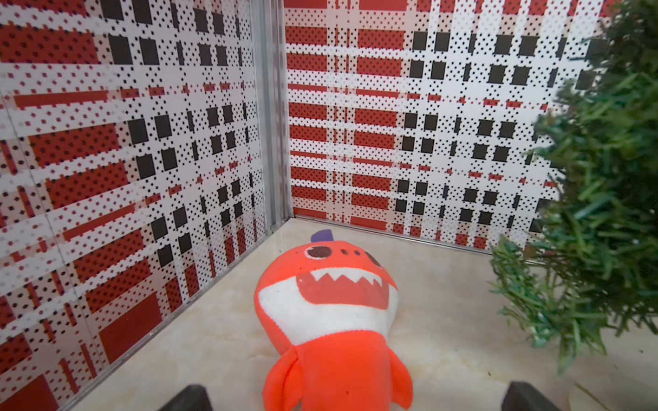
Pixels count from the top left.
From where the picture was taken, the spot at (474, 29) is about forty-one centimetres away.
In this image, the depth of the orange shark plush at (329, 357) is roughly twenty-one centimetres.
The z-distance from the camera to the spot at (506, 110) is forty-three centimetres.
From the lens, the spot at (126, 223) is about thirty-four centimetres away.
